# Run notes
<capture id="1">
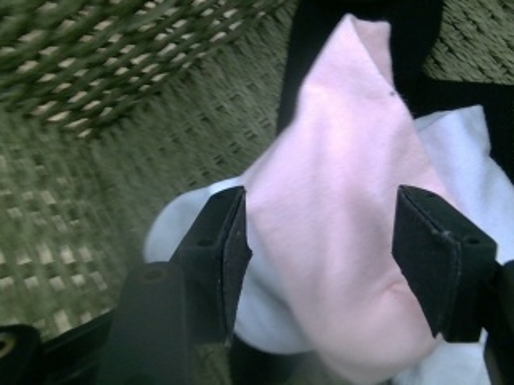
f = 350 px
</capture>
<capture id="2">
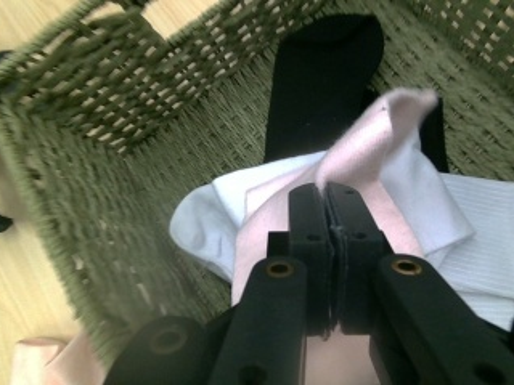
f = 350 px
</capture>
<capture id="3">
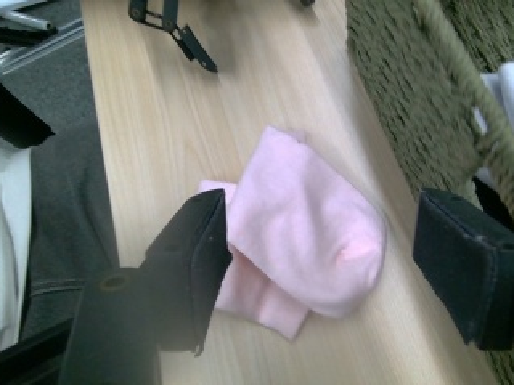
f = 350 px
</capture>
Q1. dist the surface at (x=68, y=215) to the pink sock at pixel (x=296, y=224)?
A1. ~27.5 cm

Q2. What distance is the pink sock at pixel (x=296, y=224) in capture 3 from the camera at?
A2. Depth: 20.7 cm.

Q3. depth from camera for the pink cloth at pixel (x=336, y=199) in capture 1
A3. Somewhere near 13.4 cm.

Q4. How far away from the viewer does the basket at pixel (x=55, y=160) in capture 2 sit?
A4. Approximately 19.1 cm.

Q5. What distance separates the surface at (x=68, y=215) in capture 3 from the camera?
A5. I'd say 37.7 cm.

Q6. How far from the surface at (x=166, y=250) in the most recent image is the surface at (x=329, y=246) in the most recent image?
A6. It comes to 15.5 cm.

